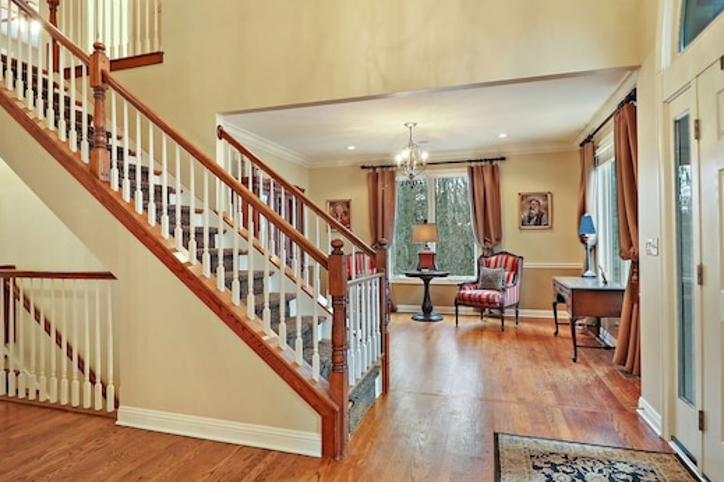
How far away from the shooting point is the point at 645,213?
3.01m

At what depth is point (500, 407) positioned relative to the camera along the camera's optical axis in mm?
3178

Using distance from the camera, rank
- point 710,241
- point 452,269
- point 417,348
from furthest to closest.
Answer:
point 452,269, point 417,348, point 710,241

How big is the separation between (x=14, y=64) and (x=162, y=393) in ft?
10.7

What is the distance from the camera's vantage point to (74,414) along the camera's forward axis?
304 centimetres

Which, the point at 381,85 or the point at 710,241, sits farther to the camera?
the point at 381,85

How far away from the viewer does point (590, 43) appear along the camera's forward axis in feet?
10.1

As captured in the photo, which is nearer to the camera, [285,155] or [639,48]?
[639,48]

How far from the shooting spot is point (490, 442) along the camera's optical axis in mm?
2624

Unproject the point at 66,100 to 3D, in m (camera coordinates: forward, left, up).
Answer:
(4.17, 2.94, 1.39)

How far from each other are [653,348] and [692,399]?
50cm

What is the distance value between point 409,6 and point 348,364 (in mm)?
2841

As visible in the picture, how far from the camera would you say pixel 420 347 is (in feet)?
16.2

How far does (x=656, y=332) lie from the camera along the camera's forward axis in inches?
112

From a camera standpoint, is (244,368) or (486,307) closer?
(244,368)

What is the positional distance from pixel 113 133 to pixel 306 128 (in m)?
2.79

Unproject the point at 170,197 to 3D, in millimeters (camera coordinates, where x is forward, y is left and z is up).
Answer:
(3885, 1760, 404)

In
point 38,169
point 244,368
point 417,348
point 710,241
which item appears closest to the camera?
point 710,241

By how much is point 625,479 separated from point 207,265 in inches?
103

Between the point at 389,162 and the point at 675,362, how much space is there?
17.4ft

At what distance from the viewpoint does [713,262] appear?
2148 millimetres

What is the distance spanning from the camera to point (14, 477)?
2.22 metres

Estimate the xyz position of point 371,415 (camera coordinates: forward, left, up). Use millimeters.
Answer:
(3031, -68, -1247)
